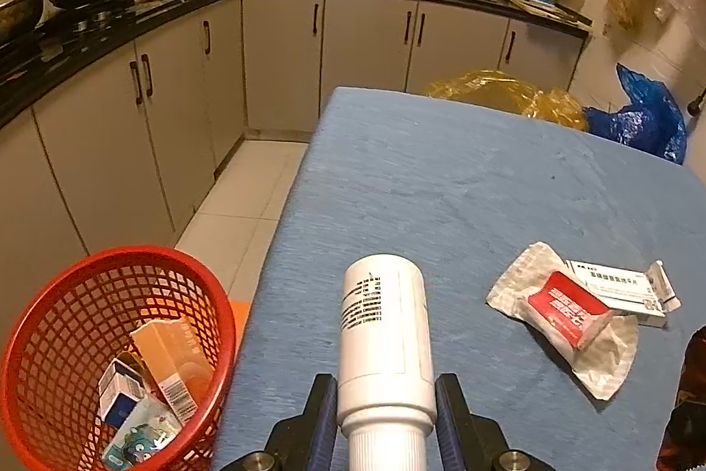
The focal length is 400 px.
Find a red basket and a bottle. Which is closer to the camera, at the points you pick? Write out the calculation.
Red basket: at (65, 344), depth ≈ 26.9 cm
Bottle: at (386, 344), depth ≈ 11.5 cm
Compare the depths: 11.5 < 26.9
Closer to the camera: bottle
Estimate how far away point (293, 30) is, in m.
1.383
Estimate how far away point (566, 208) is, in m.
0.419
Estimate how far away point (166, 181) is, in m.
1.124
